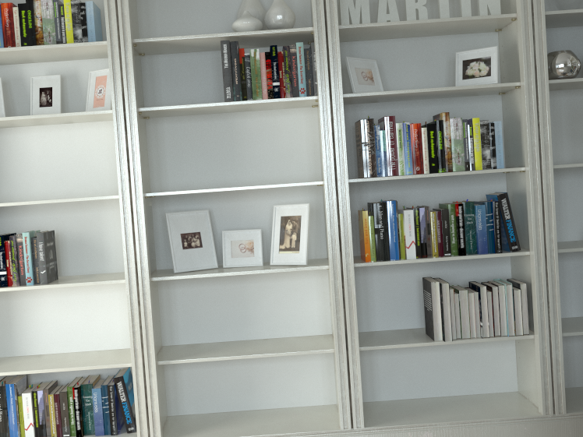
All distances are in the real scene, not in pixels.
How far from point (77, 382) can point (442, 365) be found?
1901 mm

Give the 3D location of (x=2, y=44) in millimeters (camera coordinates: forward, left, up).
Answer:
(3338, 1418, 858)

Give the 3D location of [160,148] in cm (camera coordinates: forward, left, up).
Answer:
(361, 69, 37)

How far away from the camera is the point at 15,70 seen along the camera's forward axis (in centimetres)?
355

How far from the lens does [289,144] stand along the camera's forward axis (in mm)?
3635

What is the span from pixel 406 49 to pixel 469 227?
3.26 feet

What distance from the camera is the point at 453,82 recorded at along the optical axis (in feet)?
12.0

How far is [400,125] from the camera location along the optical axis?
336 centimetres

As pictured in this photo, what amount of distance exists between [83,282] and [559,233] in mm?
2466

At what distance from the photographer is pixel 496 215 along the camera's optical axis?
3.38 metres

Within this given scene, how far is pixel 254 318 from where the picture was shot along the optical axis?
367 centimetres

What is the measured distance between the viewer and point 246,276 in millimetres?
3660

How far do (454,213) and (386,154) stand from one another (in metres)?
0.44

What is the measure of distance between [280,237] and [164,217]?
0.64 metres

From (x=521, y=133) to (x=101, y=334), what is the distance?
238 cm

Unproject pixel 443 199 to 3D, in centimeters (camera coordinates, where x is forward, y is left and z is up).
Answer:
(368, -80, 10)

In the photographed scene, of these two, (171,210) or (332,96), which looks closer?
(332,96)

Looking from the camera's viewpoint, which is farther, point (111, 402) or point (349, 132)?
point (349, 132)

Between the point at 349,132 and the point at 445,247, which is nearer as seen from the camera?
the point at 445,247

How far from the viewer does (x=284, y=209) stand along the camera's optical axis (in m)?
3.50

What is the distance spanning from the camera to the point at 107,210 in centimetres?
361
